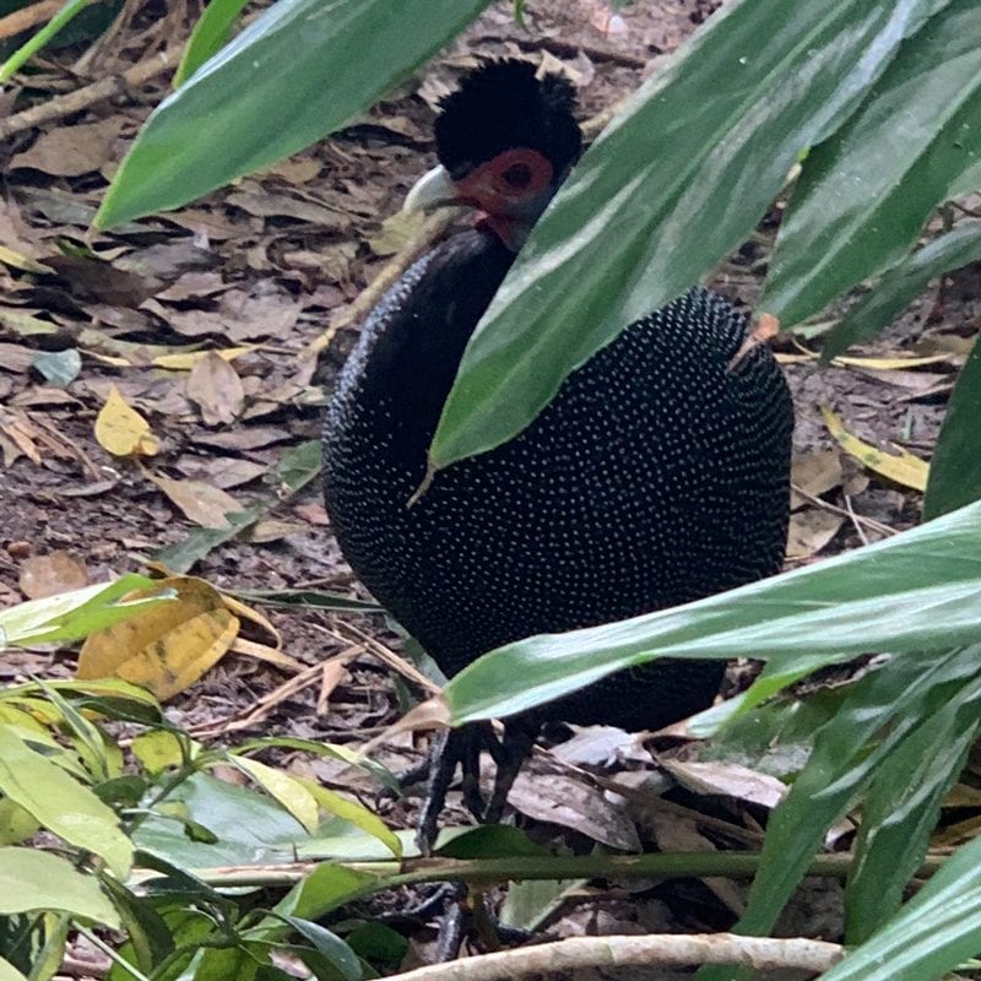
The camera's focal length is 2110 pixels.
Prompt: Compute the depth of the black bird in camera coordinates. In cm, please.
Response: roughly 99.9cm

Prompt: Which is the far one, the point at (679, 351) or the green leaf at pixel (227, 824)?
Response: the point at (679, 351)

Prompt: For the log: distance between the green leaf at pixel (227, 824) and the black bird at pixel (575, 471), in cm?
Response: roughly 24.9cm

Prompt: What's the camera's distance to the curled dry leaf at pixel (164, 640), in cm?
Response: roughly 104.7cm

